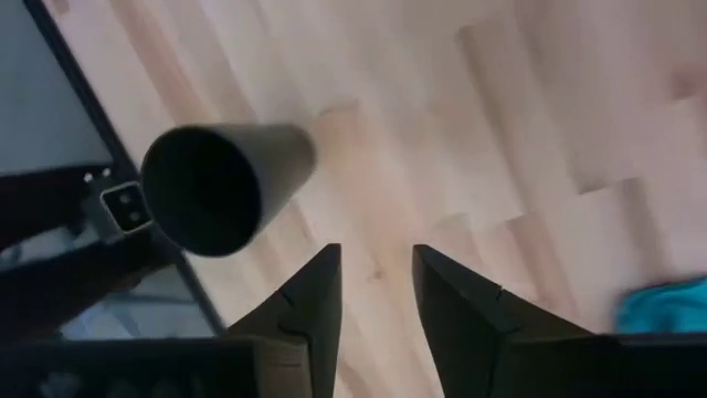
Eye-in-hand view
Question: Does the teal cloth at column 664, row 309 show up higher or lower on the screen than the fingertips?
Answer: lower

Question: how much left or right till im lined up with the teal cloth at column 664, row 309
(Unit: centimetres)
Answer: 23.3 centimetres to the right

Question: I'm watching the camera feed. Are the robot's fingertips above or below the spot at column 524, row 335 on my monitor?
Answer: above

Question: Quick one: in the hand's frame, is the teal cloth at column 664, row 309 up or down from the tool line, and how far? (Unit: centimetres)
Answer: 12.3 centimetres down

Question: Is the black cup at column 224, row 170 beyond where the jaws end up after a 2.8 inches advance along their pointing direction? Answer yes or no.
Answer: yes

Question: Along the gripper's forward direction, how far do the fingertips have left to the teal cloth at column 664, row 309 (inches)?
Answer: ~5.3 inches

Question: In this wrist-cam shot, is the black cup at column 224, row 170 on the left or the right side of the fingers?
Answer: left

